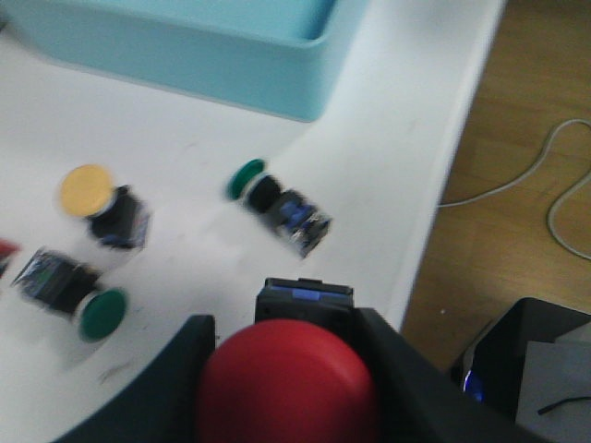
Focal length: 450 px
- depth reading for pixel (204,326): 98 mm
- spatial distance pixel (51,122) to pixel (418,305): 910 mm
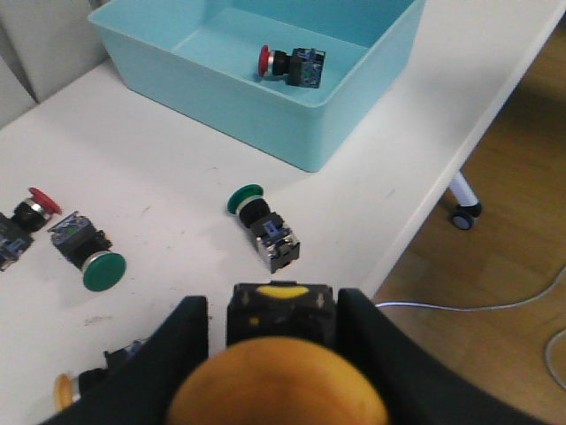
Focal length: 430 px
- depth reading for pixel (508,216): 1302 mm
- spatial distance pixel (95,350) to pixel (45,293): 77 mm
